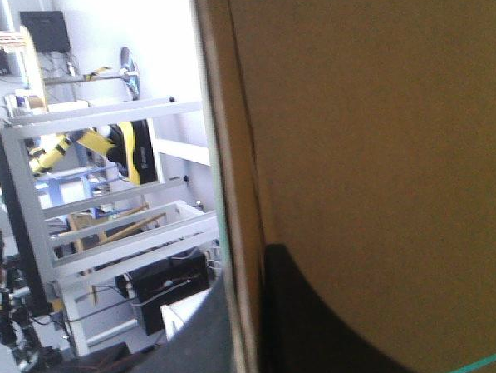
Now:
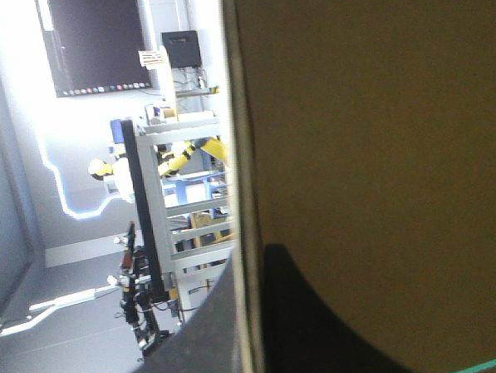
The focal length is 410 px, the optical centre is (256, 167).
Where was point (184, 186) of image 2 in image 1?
[57, 185]
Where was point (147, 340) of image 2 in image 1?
[28, 360]
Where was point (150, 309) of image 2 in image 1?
[30, 325]
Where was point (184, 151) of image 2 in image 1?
[58, 146]
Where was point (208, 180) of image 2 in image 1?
[87, 177]
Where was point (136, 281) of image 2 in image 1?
[11, 296]
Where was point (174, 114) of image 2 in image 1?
[43, 104]
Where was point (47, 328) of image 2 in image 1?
out of view
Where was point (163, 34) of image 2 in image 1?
[21, 13]
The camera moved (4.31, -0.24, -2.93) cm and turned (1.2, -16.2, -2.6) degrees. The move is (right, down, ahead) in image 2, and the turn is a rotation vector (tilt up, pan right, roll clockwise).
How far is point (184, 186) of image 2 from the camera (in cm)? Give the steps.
Same point in image 1: (57, 185)
Lens distortion: small
Without the rotation = (57, 185) rotated by (-1.2, 16.2, 2.6) degrees = (185, 186)
Shift in x = 185 − 184 = 1 px, too small to triangulate
Depth by eye ≈ 417.1 cm
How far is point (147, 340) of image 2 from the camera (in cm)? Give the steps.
Same point in image 1: (28, 360)
Lens distortion: small
Without the rotation = (28, 360) rotated by (-1.2, 16.2, 2.6) degrees = (153, 342)
Shift in x = 153 − 147 = 6 px, too small to triangulate
Depth by eye ≈ 183.1 cm
